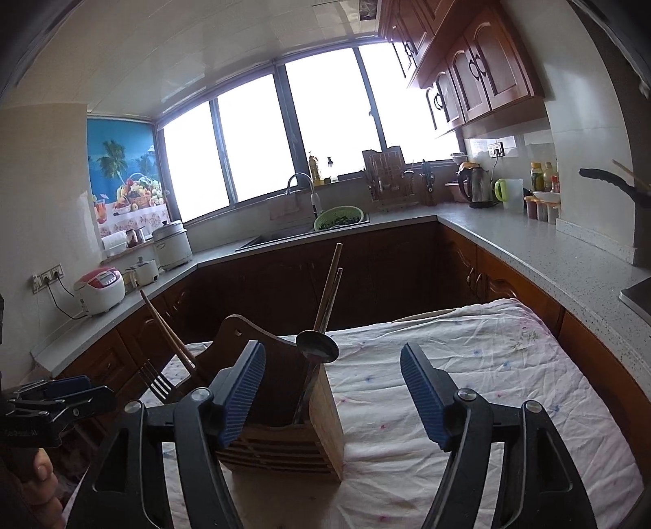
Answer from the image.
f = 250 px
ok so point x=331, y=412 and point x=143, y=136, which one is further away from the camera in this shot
point x=143, y=136

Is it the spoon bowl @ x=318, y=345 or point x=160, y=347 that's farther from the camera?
point x=160, y=347

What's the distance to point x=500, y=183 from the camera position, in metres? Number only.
0.886

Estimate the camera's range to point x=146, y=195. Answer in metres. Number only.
1.716

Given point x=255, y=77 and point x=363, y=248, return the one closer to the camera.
point x=363, y=248

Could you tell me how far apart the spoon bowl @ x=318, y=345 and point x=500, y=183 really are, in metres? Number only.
1.158

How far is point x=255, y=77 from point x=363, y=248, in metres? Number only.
1.797

